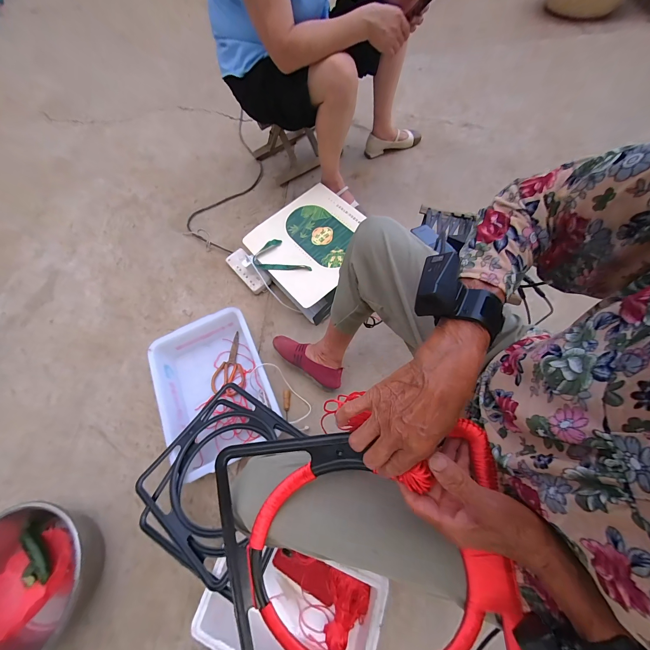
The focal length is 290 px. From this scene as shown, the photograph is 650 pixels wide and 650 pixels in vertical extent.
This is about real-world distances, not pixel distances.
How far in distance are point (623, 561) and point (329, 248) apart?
851mm

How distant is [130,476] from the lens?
79.4cm

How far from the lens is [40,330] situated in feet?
3.282

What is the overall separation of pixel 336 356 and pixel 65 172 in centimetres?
156.3

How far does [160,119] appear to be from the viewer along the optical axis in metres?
1.428

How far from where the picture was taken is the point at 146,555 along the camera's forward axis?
71.7 centimetres

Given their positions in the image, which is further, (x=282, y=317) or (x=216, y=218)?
(x=216, y=218)

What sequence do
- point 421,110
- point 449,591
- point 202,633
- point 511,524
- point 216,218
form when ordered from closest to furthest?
point 511,524 → point 449,591 → point 202,633 → point 216,218 → point 421,110

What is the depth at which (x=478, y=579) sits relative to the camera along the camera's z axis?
0.312 metres

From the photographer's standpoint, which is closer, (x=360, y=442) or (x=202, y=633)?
(x=360, y=442)

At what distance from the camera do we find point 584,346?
248 mm

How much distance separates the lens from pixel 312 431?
2.615 feet

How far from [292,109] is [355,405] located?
3.084 ft

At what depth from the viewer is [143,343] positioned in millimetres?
968

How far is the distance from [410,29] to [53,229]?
1.477 metres

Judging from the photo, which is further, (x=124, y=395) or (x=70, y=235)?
(x=70, y=235)

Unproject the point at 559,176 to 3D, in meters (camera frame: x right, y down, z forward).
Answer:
(0.225, -0.143, 0.274)

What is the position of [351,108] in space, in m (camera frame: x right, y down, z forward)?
(0.074, -0.601, 0.792)

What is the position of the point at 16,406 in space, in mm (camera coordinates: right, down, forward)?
(-979, 258, 904)

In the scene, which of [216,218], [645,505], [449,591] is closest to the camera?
[645,505]

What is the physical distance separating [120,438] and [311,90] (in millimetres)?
1130

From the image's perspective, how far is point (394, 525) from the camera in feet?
1.100

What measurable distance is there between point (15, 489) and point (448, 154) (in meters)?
1.832
